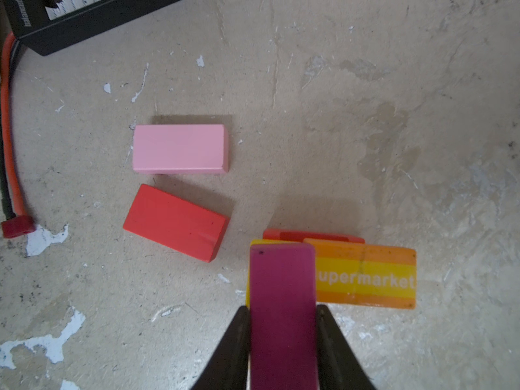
If you had to nudge the striped block at pixel <364, 273> into the gripper's reach, which direction, right or left, in the camera frame would you nudge it?
left
A person stands in front of the camera, facing it. Which of their hands, left or right, is farther from the striped block at pixel <364, 273>?
right
A horizontal line sweeps up the photo from the bottom edge. Which of the striped block at pixel <364, 273> or the magenta block at pixel <283, 337> does it touch first?
the magenta block
